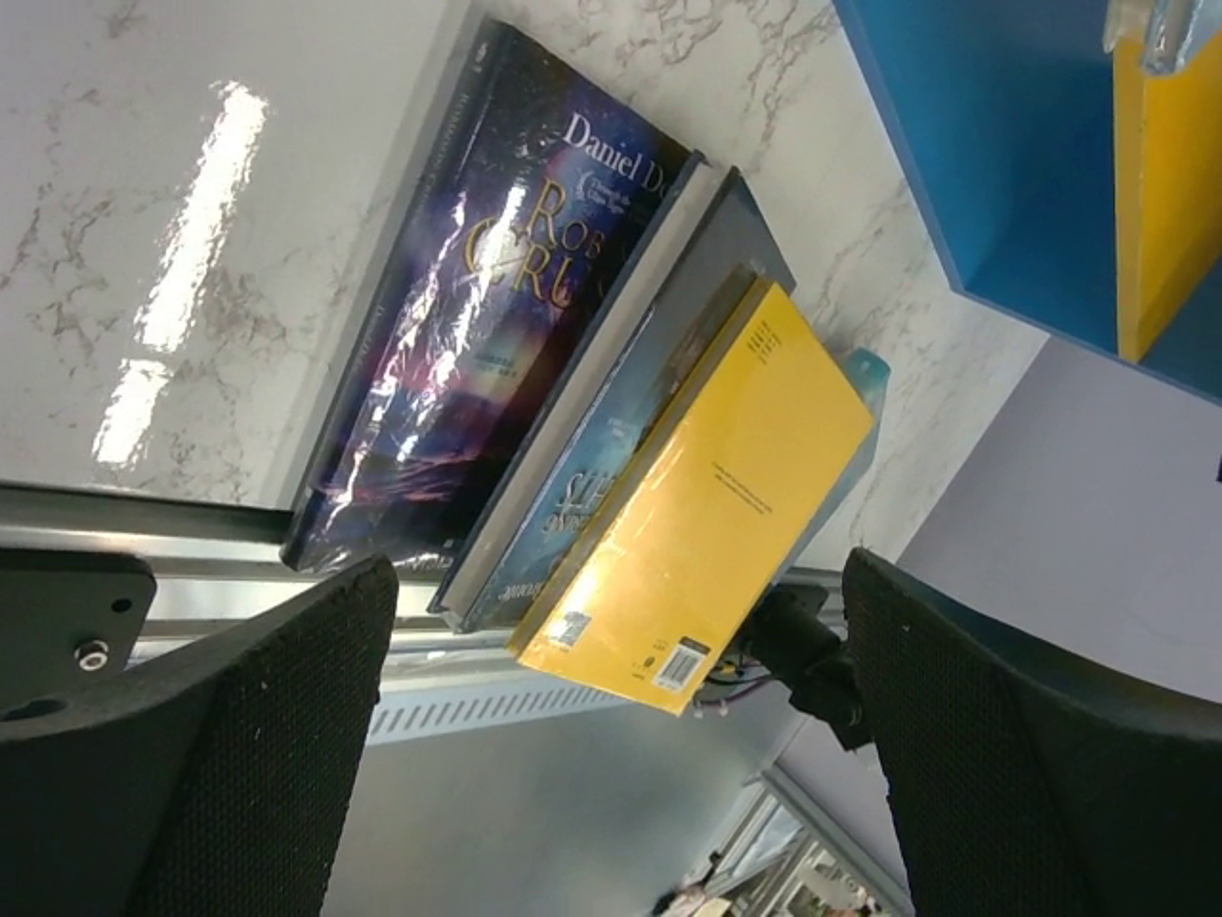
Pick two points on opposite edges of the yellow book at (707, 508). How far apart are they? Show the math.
Actual span ≈ 21.4 cm
Edges: (589, 684), (818, 344)
Span in pixels = √((818 − 589)² + (684 − 344)²) = 410 px
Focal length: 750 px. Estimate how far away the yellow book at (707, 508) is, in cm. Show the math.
Distance from the camera = focal length × actual span / span in pixels = 750 × 21.4 / 410 = 39.1 cm
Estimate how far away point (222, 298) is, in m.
0.246
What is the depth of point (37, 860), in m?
0.061
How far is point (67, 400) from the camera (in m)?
0.233
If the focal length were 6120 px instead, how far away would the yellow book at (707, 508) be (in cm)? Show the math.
Distance from the camera = focal length × actual span / span in pixels = 6120 × 21.4 / 410 = 319.4 cm
